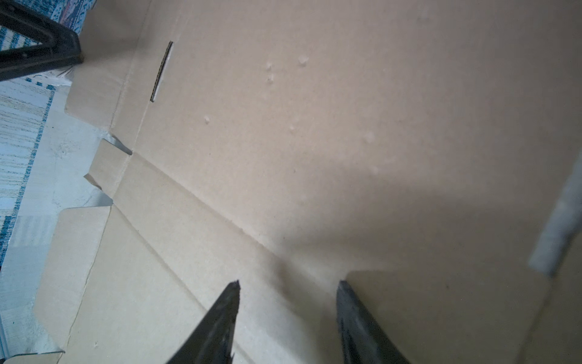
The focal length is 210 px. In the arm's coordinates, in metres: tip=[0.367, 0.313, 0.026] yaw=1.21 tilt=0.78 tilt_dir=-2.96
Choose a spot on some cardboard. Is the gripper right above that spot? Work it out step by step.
Cardboard: pixel (360, 142)
Spot straight below the gripper: (296, 288)
Gap right in the picture ≈ 0.036 m
Gap up in the picture ≈ 0.067 m
Picture right, in the arm's axes = (cos(yaw), sin(yaw)) = (cos(1.21), sin(1.21)) = (0.353, 0.936)
Picture up, in the arm's axes = (-sin(yaw), cos(yaw)) = (-0.936, 0.353)
Move = gap right · picture right + gap up · picture up = 0.036 · (0.353, 0.936) + 0.067 · (-0.936, 0.353) = (-0.050, 0.057) m
Goal = tip + move = (0.367, 0.313) + (-0.050, 0.057) = (0.317, 0.370) m
Distance to move = √((-0.050)² + 0.057²) = 0.076 m
Lined up (within 0.02 m)? 0.076 ≥ 0.02, so no
